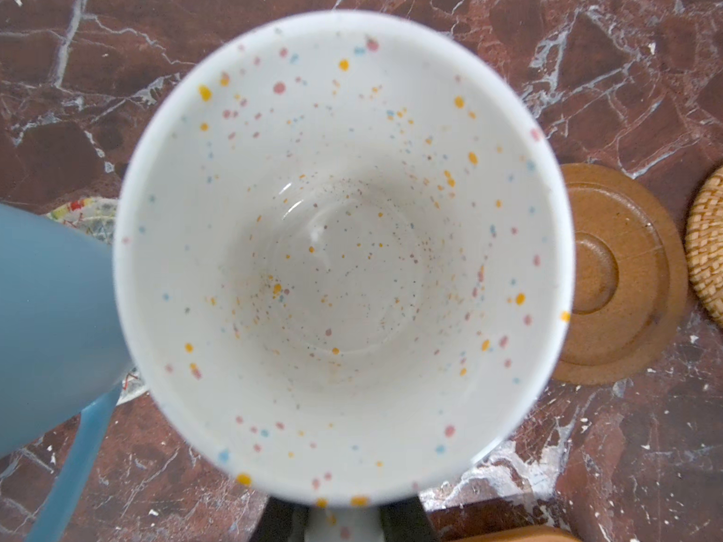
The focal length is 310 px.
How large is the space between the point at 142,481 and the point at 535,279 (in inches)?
8.19

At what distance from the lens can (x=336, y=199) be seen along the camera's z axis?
129mm

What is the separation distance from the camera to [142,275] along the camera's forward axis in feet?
0.20

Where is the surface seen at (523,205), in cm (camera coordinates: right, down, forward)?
(3.5, -1.3, 6.9)

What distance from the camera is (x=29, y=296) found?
80 mm

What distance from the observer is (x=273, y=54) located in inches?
2.45

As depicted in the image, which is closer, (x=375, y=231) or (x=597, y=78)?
(x=375, y=231)

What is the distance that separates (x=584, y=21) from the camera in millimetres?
191

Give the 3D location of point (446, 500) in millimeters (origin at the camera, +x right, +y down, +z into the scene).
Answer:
(44, 114, 170)

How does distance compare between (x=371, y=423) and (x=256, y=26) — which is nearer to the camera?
(x=371, y=423)

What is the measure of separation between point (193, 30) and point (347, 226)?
15.4 centimetres

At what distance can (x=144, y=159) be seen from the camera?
5.8cm

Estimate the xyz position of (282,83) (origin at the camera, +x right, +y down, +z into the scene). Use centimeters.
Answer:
(-1.8, -3.9, 6.9)

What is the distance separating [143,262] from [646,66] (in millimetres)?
271

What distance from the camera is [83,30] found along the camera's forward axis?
0.572ft

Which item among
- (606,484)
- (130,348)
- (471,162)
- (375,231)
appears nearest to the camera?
(130,348)

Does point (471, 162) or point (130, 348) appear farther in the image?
point (471, 162)

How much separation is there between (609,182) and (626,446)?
0.438 feet

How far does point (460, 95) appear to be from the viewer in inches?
2.62

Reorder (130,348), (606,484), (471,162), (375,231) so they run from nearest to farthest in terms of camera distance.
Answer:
(130,348)
(471,162)
(375,231)
(606,484)

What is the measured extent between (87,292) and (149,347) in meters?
0.07

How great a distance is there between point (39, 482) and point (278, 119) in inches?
8.77

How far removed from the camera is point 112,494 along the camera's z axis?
0.16 m
